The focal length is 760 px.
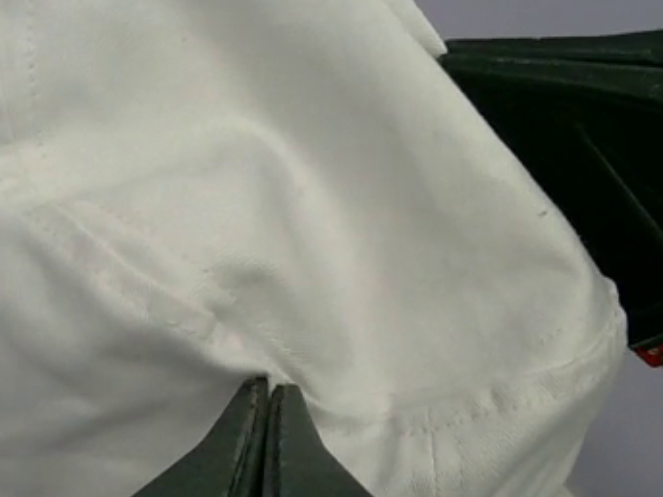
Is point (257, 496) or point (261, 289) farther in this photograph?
point (261, 289)

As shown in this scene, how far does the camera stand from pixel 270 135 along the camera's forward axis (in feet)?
0.507

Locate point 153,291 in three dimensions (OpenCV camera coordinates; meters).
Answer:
(-0.031, 0.008, 0.132)

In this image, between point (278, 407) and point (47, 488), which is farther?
point (47, 488)

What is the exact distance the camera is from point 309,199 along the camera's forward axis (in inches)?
6.02

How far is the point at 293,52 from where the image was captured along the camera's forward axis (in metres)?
0.150

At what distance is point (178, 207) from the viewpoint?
5.60 inches

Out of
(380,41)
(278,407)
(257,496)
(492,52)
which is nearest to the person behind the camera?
(257,496)

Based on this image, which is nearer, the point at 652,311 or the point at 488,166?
the point at 488,166

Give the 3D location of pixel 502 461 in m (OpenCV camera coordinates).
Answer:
(0.033, 0.041, 0.145)

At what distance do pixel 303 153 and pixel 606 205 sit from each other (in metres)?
0.071

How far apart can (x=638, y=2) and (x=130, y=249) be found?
1.987ft

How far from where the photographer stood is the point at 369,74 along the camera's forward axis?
0.486ft

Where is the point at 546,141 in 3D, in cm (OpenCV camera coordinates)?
(4.7, -2.3, 17.2)

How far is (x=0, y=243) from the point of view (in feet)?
0.437

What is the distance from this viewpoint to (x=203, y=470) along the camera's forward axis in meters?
0.094

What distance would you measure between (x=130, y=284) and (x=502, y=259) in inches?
2.83

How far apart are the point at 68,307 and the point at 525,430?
0.290 ft

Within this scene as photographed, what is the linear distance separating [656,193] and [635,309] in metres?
0.029

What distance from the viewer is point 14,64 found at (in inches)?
5.47

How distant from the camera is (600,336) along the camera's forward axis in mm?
150

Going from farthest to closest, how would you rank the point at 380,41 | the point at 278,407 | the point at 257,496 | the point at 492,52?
the point at 492,52 > the point at 380,41 > the point at 278,407 > the point at 257,496

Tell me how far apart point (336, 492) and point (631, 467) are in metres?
0.806
